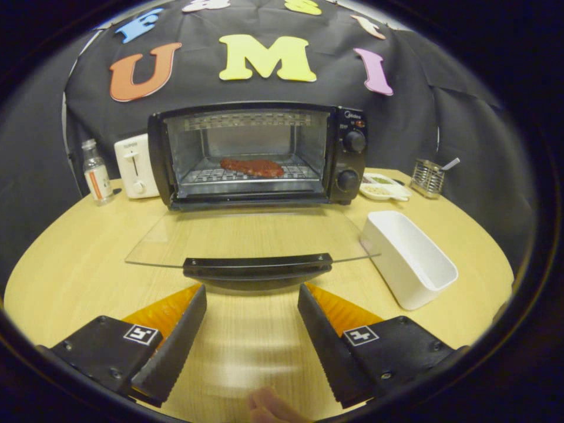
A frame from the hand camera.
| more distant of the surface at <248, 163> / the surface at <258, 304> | the surface at <248, 163> |
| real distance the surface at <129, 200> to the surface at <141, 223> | 15 cm |
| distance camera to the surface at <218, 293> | 16 cm |
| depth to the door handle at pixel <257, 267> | 14 cm |
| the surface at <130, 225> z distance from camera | 25 cm |
